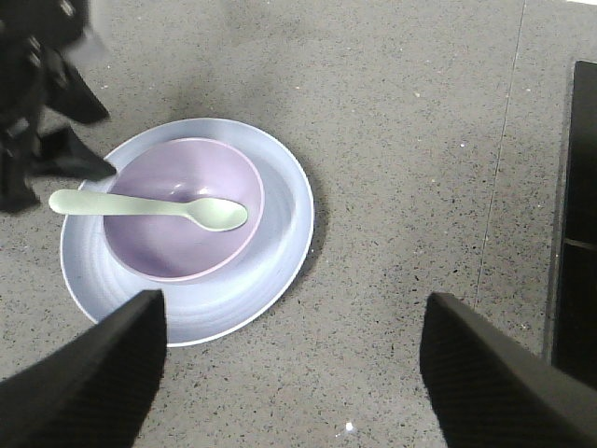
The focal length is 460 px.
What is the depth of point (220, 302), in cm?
38.2
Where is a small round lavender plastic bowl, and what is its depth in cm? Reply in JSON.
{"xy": [166, 249], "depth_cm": 40.4}
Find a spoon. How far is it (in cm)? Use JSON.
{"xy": [212, 214], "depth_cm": 40.8}
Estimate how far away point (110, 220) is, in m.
0.374
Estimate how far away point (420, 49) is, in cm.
52.1
